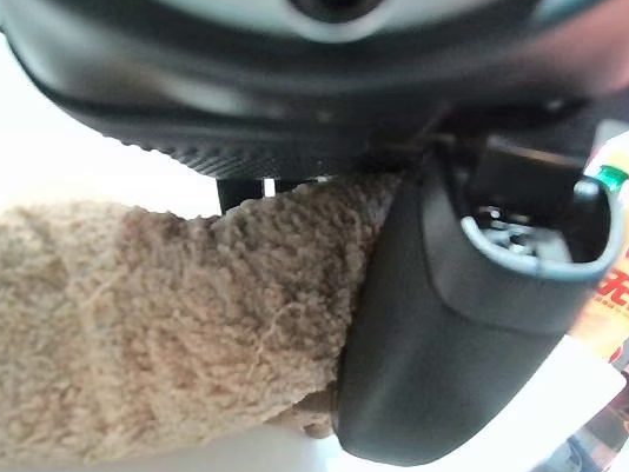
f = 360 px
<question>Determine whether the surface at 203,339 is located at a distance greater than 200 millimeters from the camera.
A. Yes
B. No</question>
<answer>B</answer>
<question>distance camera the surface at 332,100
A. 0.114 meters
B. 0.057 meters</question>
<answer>B</answer>
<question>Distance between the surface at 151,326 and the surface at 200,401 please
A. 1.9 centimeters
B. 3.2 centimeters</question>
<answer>A</answer>
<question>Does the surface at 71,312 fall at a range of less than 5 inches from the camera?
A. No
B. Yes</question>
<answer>B</answer>
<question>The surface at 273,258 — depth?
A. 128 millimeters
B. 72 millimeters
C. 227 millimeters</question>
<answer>B</answer>
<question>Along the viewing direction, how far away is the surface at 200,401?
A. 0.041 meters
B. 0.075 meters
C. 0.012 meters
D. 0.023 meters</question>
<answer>B</answer>
